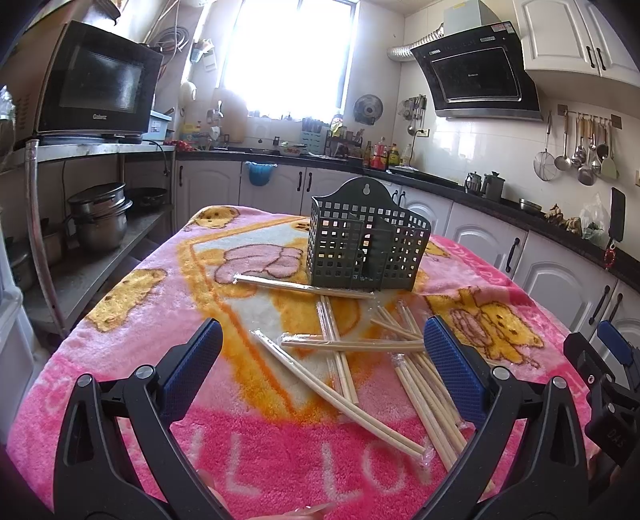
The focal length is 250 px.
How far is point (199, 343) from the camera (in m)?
0.087
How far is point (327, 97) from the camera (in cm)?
193.3
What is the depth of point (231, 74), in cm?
159.6
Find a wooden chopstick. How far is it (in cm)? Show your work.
Position in the image: (265, 282)
Endpoints: (234, 278), (374, 297)
Apparent size = sqrt((374 - 234)^2 + (297 - 278)^2) = 141 px
True size ≈ 19.9 cm
Depth = focal length * true size / apparent size = 250 * 19.9 / 141 = 35.3 cm
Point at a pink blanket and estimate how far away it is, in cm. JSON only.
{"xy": [276, 450], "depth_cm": 13.0}
